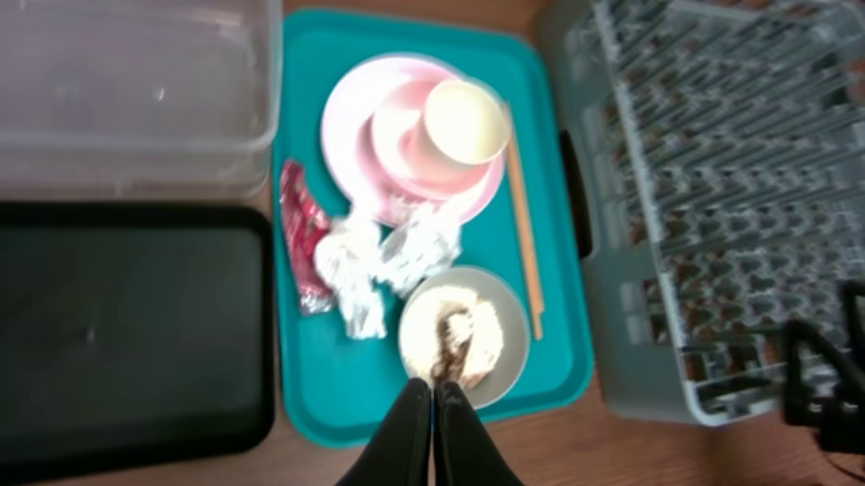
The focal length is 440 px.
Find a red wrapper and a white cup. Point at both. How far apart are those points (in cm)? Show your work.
Red wrapper: pixel (304, 218), depth ≈ 36.9 cm
White cup: pixel (461, 135), depth ≈ 36.7 cm
Difference across the image ≈ 14.8 cm
Depth difference = 36.9 - 36.7 = 0.2 cm
Total distance = √(difference across the image² + depth difference²) = √(14.8² + 0.2²) = 14.8 cm
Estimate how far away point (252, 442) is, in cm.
34.3
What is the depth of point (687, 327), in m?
0.490
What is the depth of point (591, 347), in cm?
45.1
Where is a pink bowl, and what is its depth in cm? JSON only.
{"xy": [427, 180], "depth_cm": 41.8}
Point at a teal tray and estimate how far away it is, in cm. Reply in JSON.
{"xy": [343, 373], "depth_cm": 37.9}
